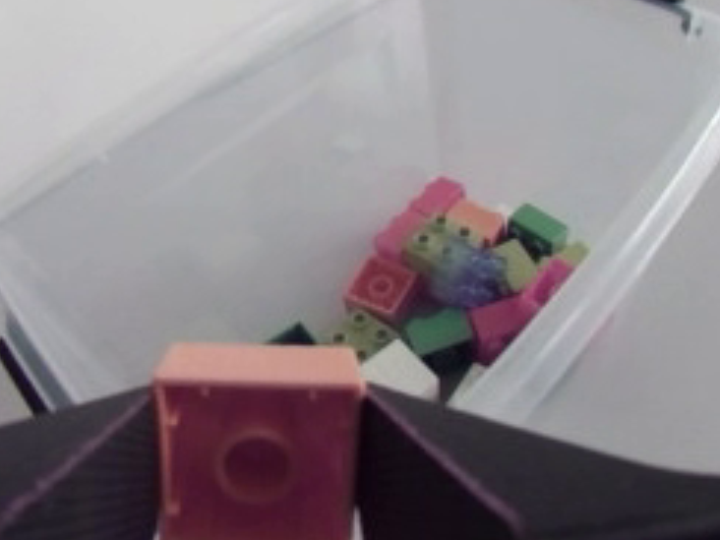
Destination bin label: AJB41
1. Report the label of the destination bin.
Bin AJB41
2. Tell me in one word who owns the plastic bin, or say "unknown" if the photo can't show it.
Unknown
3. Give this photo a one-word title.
Bricks
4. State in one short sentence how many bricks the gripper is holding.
The gripper is holding one brick.
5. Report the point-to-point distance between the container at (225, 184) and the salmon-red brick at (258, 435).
Straight line: 21 centimetres.
